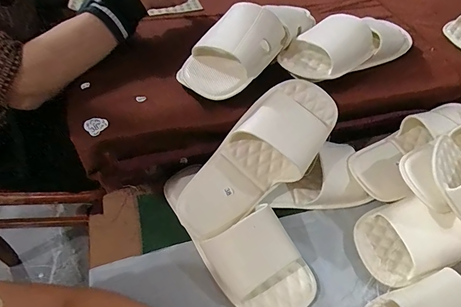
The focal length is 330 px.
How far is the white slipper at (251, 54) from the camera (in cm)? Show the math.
Opposite edges: (200, 96), (298, 7)
Actual size across the line of sight ≈ 19.3 cm
Size in the image = √((298 − 200)² + (96 − 7)²) = 132 px
Distance = focal length × actual size ÷ size in the image = 330 × 19.3 ÷ 132 = 48.2 cm
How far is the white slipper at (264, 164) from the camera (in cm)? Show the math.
Opposite edges: (320, 87), (198, 238)
Actual size across the line of sight ≈ 25.9 cm
Size in the image = √((320 − 198)² + (238 − 87)²) = 194 px
Distance = focal length × actual size ÷ size in the image = 330 × 25.9 ÷ 194 = 44.1 cm
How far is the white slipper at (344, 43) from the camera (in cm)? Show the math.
Opposite edges: (278, 63), (399, 26)
Actual size across the line of sight ≈ 19.3 cm
Size in the image = √((399 − 278)² + (63 − 26)²) = 127 px
Distance = focal length × actual size ÷ size in the image = 330 × 19.3 ÷ 127 = 50.1 cm
